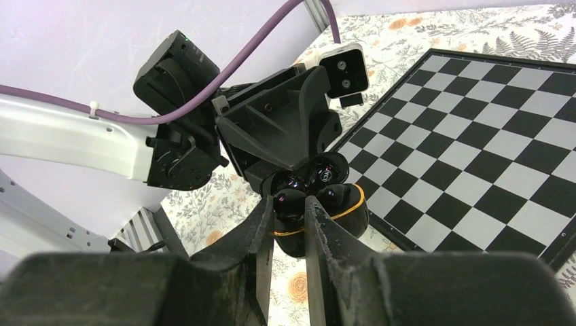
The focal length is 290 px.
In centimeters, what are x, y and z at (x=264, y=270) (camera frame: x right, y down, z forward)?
(-0.8, 3.2, 9.0)

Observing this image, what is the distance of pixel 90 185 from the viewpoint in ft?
2.201

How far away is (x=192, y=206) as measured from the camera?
0.647 metres

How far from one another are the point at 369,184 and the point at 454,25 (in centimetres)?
38.2

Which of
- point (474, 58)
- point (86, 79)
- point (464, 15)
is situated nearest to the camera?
point (474, 58)

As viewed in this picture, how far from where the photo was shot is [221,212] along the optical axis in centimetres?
58.2

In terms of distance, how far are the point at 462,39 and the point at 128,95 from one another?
684mm

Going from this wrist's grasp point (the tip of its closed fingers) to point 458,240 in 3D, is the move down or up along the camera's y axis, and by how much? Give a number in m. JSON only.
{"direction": "down", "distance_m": 0.060}

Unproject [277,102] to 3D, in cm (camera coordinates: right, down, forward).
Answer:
(-1.0, -5.0, 22.9)

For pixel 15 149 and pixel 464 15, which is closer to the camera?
pixel 15 149

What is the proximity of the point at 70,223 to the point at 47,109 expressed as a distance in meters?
0.194

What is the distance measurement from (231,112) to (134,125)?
14.4 cm

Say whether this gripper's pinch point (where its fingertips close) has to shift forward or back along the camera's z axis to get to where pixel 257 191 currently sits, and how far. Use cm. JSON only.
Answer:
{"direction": "forward", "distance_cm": 8.1}

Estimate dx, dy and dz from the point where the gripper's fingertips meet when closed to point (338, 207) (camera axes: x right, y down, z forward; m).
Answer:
(0.025, 0.003, 0.000)

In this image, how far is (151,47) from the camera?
645 mm

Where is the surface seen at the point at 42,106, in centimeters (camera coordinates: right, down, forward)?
(-22.7, -5.4, 26.6)

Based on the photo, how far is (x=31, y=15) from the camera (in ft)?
1.709

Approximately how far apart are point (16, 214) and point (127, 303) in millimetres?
419

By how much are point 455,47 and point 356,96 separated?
35.1 cm

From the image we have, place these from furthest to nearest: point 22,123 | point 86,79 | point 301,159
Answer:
point 86,79, point 22,123, point 301,159

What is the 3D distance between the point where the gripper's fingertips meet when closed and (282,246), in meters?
0.025

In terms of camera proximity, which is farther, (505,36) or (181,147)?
(505,36)

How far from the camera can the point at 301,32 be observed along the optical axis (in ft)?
2.787

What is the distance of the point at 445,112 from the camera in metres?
0.417

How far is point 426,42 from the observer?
567mm

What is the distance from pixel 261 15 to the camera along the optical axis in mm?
766
